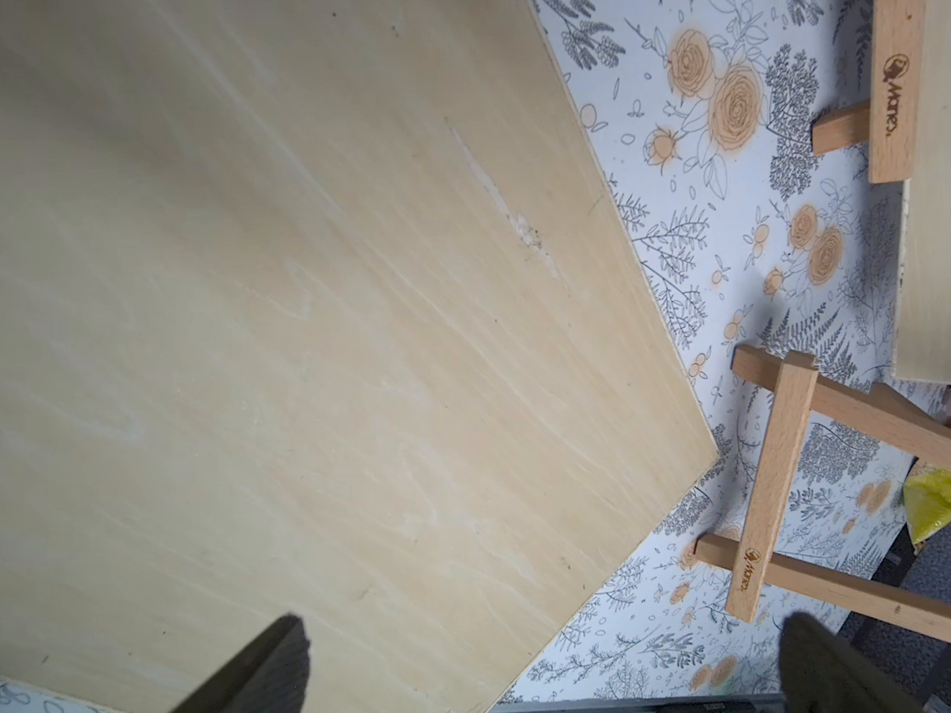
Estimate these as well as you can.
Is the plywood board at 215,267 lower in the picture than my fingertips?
No
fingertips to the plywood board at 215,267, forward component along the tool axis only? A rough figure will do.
Around 103 millimetres
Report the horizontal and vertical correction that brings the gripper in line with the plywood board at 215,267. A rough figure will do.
Left by 113 millimetres / up by 39 millimetres
